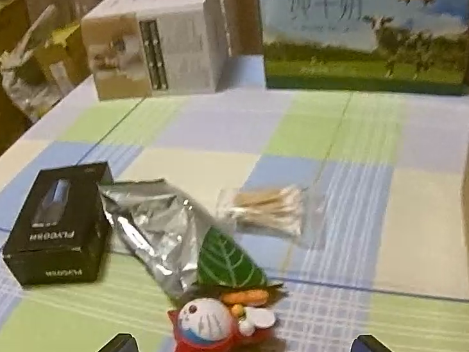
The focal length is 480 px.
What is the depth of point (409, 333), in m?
0.328
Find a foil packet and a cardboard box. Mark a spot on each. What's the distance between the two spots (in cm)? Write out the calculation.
Foil packet: pixel (190, 258), depth ≈ 35.2 cm
Cardboard box: pixel (58, 237), depth ≈ 38.4 cm
Difference in the image plane ≈ 11.7 cm
Depth difference = 38.4 - 35.2 = 3.2 cm
Distance = √(difference in the image plane² + depth difference²) = √(11.7² + 3.2²) = 12.1 cm
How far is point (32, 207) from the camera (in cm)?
42.0
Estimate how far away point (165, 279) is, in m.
0.367
